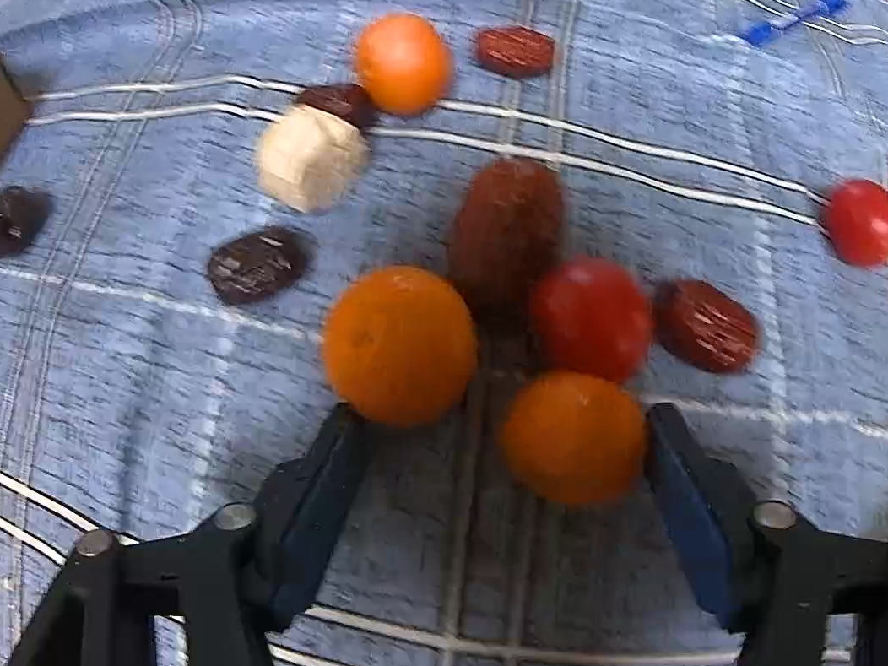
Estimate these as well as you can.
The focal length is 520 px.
closest to lens, the small orange at (573,437) or the tablecloth at (798,459) ... small orange
the small orange at (573,437) width estimate (inches) ... 1.2
